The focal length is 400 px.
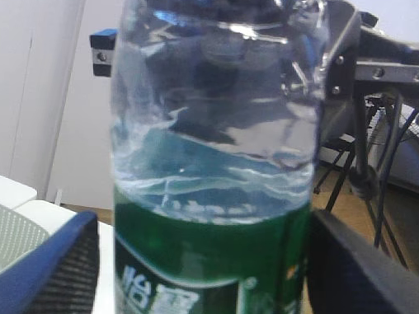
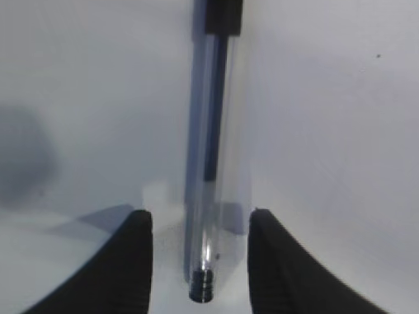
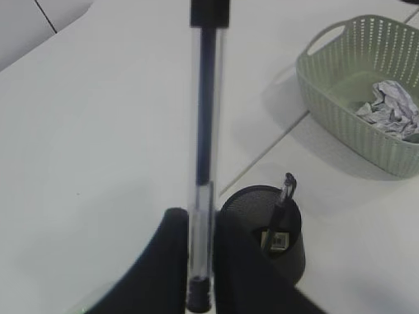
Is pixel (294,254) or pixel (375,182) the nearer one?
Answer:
pixel (294,254)
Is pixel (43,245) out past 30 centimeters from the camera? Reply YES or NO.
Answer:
YES
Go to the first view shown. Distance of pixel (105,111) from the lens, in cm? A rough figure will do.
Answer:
190 centimeters
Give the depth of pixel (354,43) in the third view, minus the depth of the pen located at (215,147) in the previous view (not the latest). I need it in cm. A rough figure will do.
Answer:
46 centimeters
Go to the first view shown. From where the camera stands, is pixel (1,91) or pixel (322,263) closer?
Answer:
pixel (322,263)
